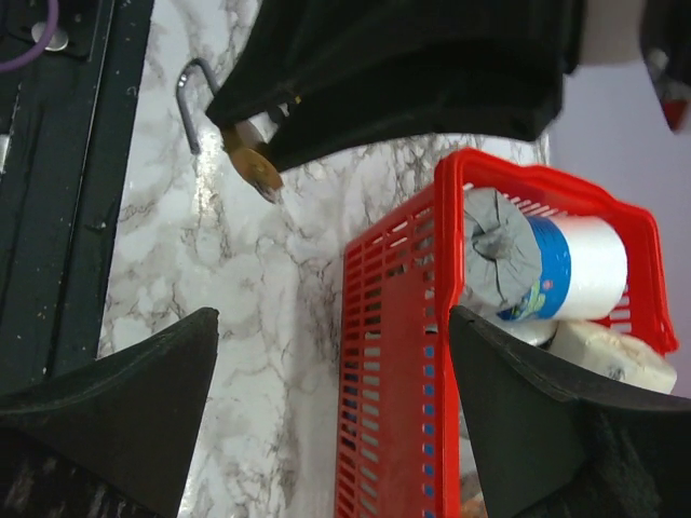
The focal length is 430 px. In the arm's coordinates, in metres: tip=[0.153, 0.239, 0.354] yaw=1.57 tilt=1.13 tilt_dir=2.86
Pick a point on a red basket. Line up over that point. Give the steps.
Red basket: pixel (396, 463)
Where the gripper would land: (172, 333)
Offset right in the picture ≈ 0.170 m
Offset up in the picture ≈ -0.117 m
Picture right, in the arm's axes = (cos(yaw), sin(yaw)) = (cos(1.57), sin(1.57)) = (0.001, 1.000)
Picture up, in the arm's axes = (-sin(yaw), cos(yaw)) = (-1.000, 0.001)
Move = offset right * picture right + offset up * picture up = 0.170 * (0.001, 1.000) + (-0.117) * (-1.000, 0.001) = (0.117, 0.170) m
Goal = tip + move = (0.153, 0.239) + (0.117, 0.170) = (0.270, 0.409) m
Length of the move = sqrt(0.117^2 + 0.170^2) = 0.206 m
Lined up before the move (within 0.02 m)? 0.206 >= 0.02, so no
